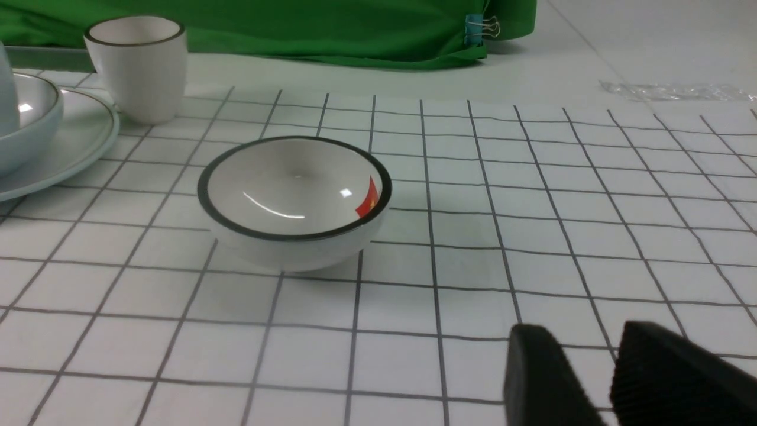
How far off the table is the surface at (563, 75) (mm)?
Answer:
0
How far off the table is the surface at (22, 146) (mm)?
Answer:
41
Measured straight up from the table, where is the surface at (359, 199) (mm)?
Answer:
28
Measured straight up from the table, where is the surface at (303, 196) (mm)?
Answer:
20
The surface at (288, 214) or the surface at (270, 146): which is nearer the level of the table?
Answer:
surface at (288, 214)
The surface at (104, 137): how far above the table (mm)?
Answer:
18
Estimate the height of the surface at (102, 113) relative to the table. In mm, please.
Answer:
19
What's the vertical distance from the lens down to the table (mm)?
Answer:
231
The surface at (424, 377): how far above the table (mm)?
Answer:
0
